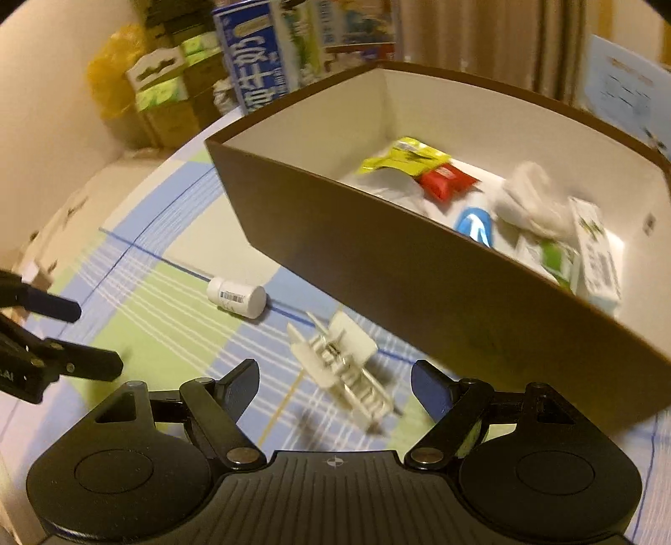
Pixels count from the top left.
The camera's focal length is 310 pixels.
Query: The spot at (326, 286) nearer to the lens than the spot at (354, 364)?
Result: Nope.
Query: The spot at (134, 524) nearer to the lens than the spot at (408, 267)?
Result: Yep.
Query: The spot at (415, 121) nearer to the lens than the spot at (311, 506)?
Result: Nope.
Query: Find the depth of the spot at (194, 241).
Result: Estimated at 32.0 cm.
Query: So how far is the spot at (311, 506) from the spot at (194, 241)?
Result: Around 32.7 cm, point to point.
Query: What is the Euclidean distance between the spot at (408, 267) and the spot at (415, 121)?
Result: Roughly 28.2 cm in a straight line.
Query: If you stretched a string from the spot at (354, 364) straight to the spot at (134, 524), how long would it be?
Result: Somewhere around 15.0 cm.
